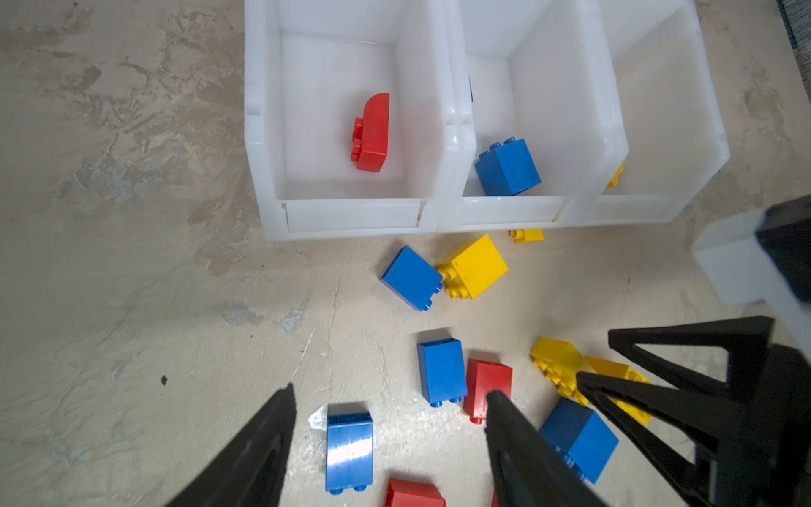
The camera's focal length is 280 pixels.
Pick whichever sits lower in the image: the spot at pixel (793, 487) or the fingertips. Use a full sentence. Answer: The spot at pixel (793, 487) is lower in the image.
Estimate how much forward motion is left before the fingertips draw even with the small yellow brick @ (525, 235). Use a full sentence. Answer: In the pointing direction, the distance still to close between the jaws and the small yellow brick @ (525, 235) is 165 mm.
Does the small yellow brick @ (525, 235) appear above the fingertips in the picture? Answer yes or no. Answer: Yes.
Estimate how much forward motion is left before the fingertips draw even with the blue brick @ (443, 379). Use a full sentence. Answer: In the pointing direction, the distance still to close between the jaws and the blue brick @ (443, 379) is 88 mm.
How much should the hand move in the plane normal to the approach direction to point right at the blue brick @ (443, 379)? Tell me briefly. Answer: It's 41 mm right and 94 mm down.
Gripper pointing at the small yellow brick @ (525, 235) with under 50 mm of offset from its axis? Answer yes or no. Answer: no
